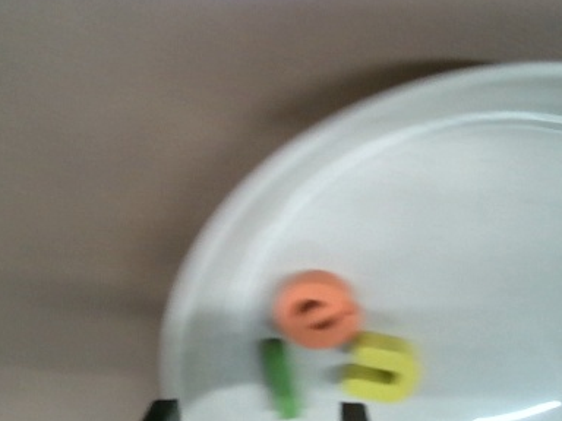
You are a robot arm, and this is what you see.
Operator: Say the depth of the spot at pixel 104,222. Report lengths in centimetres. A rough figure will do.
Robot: ~18cm
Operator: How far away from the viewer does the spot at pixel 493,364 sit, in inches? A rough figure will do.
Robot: ~8in
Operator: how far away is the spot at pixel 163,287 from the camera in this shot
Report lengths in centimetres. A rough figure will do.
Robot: ~19cm
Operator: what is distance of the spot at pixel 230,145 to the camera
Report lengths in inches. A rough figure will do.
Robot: ~7in
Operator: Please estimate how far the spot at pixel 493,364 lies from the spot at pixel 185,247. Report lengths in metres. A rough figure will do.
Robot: ~0.11m
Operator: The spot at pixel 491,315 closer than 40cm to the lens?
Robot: Yes
